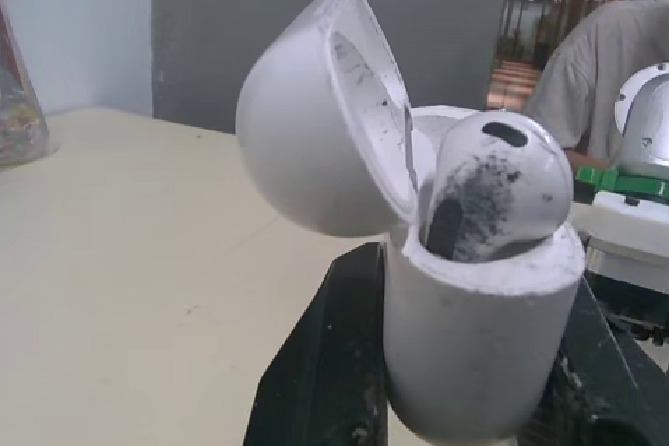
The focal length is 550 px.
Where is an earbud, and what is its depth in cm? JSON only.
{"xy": [503, 182], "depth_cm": 5.8}
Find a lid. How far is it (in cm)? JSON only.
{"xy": [323, 178], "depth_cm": 5.9}
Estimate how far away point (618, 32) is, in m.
0.88
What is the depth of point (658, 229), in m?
0.20
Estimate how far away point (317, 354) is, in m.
0.06
